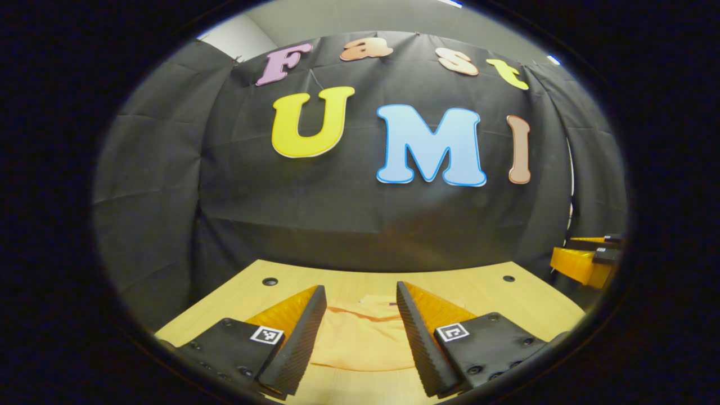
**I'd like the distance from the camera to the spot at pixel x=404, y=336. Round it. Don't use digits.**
thirty centimetres

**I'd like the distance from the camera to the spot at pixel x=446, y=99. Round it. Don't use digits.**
fifty-three centimetres

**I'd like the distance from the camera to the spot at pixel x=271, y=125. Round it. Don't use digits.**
sixty-two centimetres

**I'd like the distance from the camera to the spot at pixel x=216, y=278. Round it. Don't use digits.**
seventy-five centimetres

